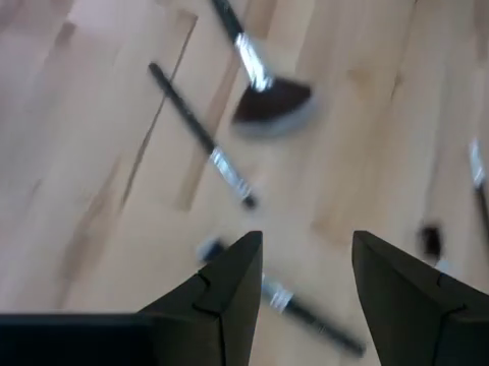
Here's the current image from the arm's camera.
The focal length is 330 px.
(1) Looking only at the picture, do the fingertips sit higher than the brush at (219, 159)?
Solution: No.
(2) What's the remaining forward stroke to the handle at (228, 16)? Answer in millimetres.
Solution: About 196 millimetres, forward only.
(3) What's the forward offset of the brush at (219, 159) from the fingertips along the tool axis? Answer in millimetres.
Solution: Roughly 137 millimetres ahead of the tips.
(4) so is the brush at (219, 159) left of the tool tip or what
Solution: yes
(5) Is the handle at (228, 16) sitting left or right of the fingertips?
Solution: Left, no doubt.
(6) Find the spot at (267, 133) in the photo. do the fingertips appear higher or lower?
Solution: In the photo, the fingertips appear lower than the spot at (267, 133).
